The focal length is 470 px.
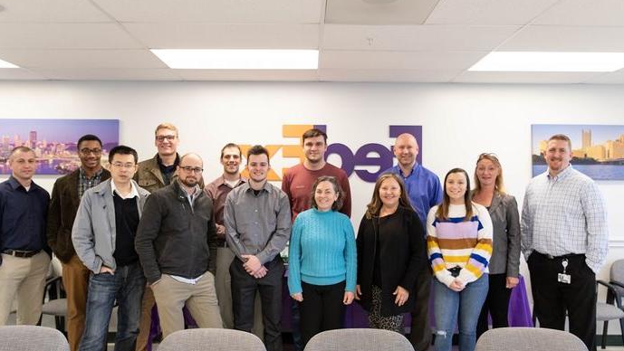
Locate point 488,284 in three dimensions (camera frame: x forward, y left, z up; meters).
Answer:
(3.37, -1.26, -0.78)

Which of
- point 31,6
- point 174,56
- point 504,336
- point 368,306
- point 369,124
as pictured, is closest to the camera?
point 504,336

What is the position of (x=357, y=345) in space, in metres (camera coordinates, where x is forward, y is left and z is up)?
(2.02, -0.19, -0.73)

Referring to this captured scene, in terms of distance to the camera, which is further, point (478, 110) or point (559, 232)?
point (478, 110)

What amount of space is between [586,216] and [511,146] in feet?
5.77

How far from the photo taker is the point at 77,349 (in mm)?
3520

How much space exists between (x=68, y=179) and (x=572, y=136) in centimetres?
479

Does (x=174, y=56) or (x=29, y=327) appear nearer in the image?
(x=29, y=327)

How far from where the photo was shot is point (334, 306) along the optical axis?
10.5ft

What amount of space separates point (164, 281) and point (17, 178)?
62.6 inches

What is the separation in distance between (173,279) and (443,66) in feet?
9.47

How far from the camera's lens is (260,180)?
11.1 ft

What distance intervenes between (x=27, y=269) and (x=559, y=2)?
4.15 meters

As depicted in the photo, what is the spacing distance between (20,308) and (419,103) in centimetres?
410

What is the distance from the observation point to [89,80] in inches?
191

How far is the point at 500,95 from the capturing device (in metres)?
4.98

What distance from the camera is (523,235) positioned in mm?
3712

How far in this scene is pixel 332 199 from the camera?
3.24 m

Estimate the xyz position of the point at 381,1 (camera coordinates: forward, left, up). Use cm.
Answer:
(273, -40, 100)

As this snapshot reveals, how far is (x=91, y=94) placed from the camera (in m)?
4.90

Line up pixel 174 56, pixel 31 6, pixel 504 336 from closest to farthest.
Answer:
pixel 504 336 < pixel 31 6 < pixel 174 56

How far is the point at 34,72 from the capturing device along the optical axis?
178 inches

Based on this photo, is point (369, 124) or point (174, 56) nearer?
point (174, 56)
